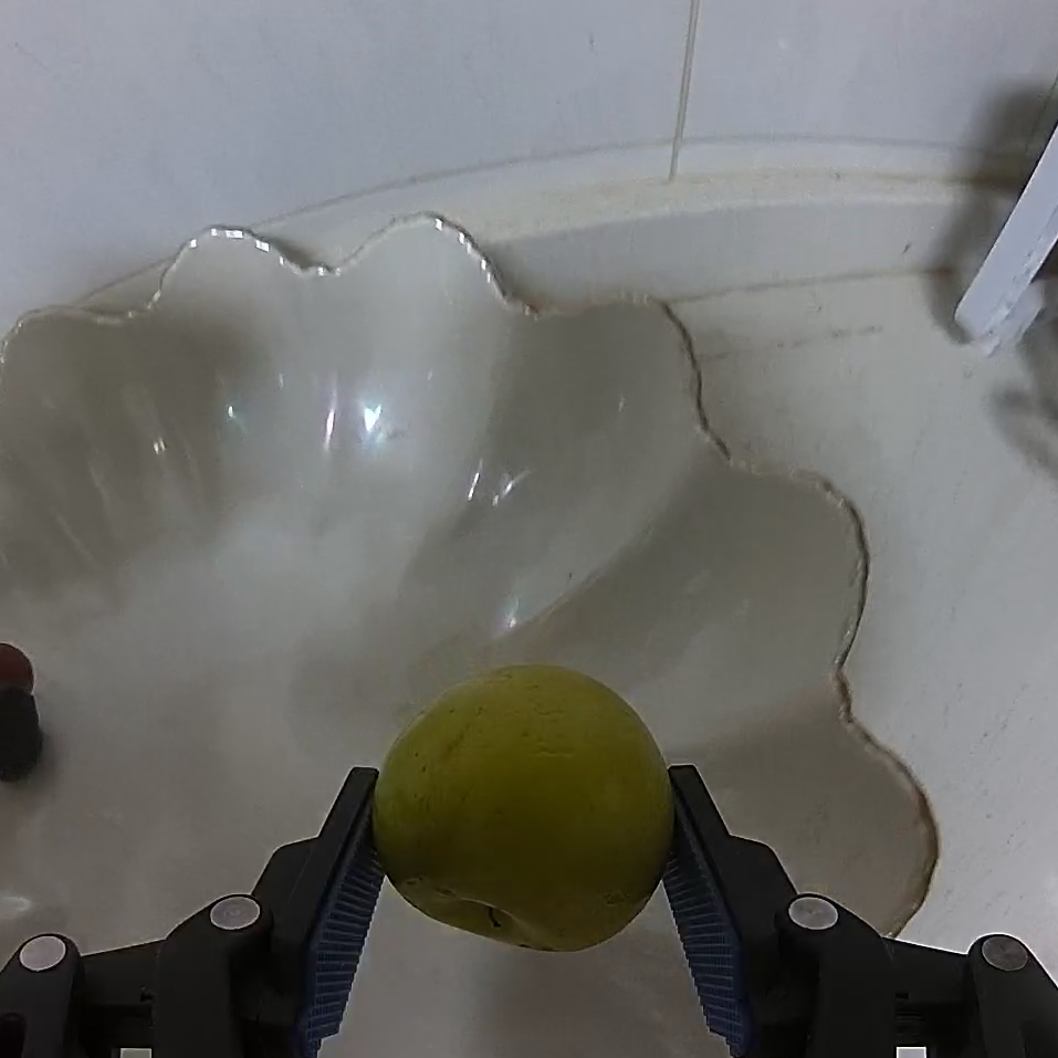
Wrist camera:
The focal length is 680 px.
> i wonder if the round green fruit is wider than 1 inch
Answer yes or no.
yes
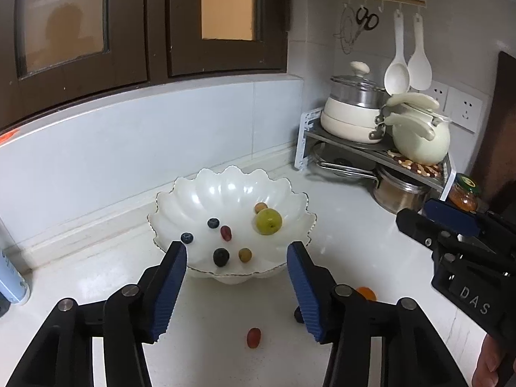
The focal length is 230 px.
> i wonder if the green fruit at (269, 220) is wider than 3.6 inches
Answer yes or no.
no
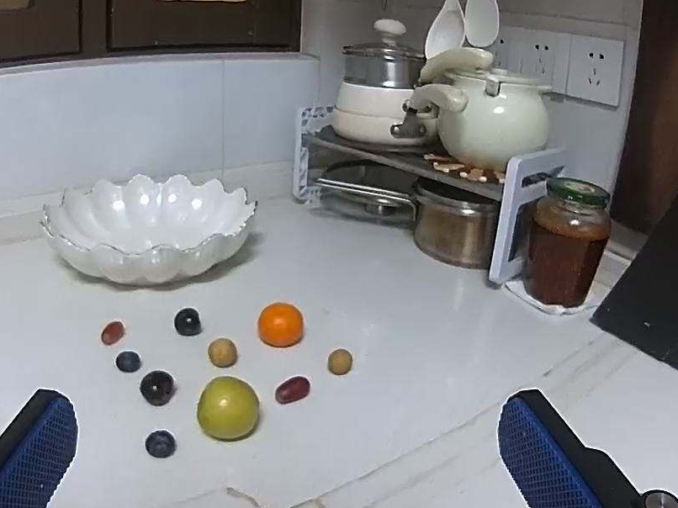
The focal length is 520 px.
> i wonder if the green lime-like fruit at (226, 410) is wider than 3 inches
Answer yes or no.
no
